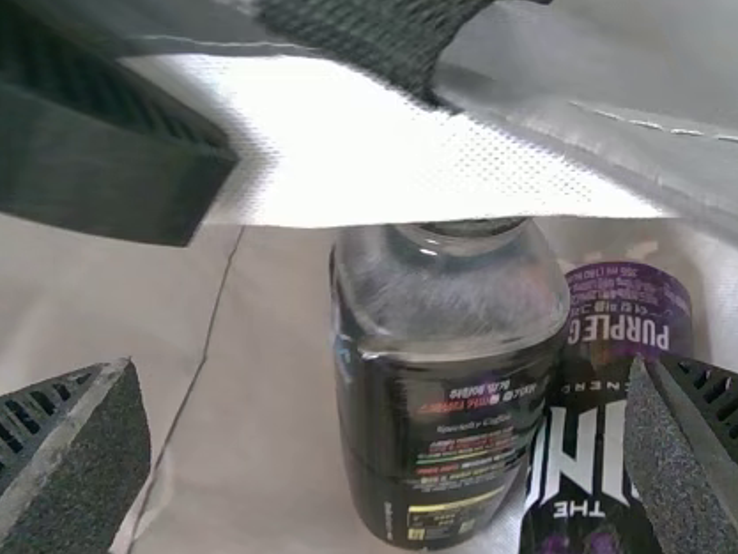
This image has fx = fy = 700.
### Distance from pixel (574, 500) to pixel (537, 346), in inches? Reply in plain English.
distance from pixel (537, 346) to pixel (574, 500) is roughly 2.1 in

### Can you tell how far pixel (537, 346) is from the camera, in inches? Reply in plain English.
In this image, the depth of pixel (537, 346) is roughly 7.2 in.

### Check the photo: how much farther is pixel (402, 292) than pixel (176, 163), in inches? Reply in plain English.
From the camera, pixel (402, 292) is more distant than pixel (176, 163) by 1.9 in.

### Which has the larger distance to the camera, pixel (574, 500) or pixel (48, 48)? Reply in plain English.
Of the pair pixel (574, 500) and pixel (48, 48), the one farther out is pixel (574, 500).

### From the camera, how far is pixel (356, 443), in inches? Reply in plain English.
Measured from the camera, pixel (356, 443) is 8.6 in away.

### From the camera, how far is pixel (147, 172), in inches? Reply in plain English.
Measured from the camera, pixel (147, 172) is 5.0 in away.

